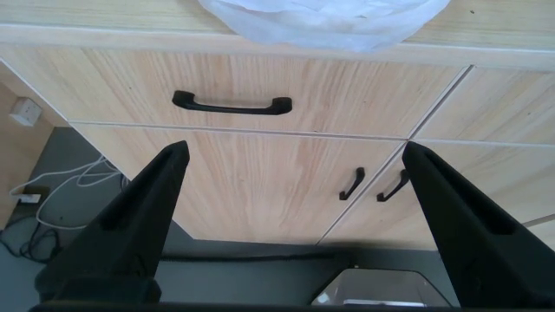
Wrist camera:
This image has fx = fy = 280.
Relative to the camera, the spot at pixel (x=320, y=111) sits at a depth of 0.323 m.
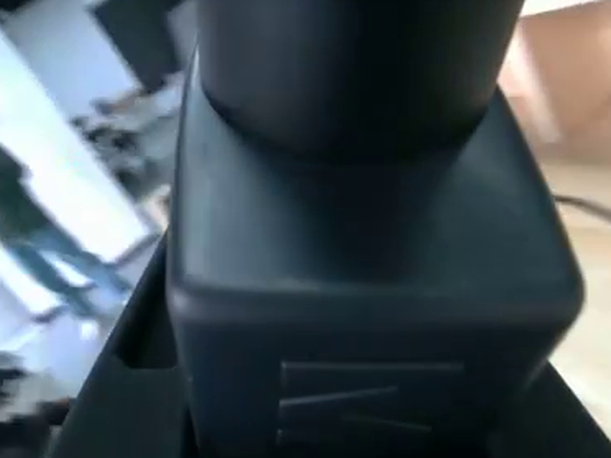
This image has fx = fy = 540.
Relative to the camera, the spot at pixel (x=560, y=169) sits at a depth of 0.550 m.
